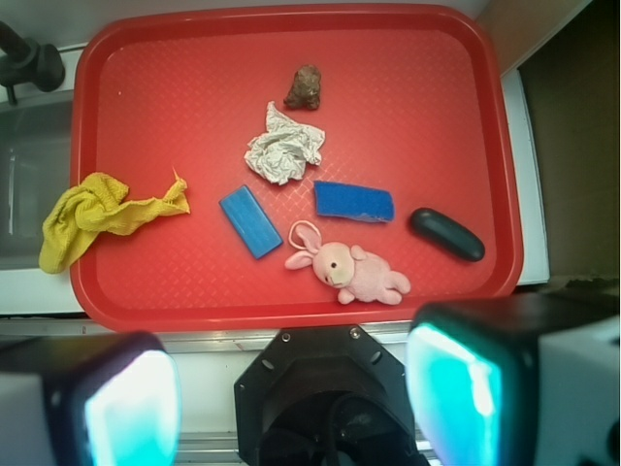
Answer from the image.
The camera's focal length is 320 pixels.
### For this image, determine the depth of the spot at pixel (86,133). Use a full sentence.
Seen from the camera, the spot at pixel (86,133) lies at a depth of 11.5 inches.

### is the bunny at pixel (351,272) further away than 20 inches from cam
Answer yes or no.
No.

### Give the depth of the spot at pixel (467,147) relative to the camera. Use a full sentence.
From where the picture was taken, the spot at pixel (467,147) is about 12.0 inches away.

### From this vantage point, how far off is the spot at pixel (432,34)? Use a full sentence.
In camera coordinates, the spot at pixel (432,34) has a depth of 12.4 inches.

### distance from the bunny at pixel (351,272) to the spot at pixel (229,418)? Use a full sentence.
Taking depth into account, the bunny at pixel (351,272) and the spot at pixel (229,418) are 6.8 inches apart.

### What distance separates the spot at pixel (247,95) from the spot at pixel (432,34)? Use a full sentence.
The distance separating the spot at pixel (247,95) and the spot at pixel (432,34) is roughly 7.9 inches.

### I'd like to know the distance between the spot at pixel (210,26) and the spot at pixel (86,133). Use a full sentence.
The real-world distance between the spot at pixel (210,26) and the spot at pixel (86,133) is approximately 6.2 inches.

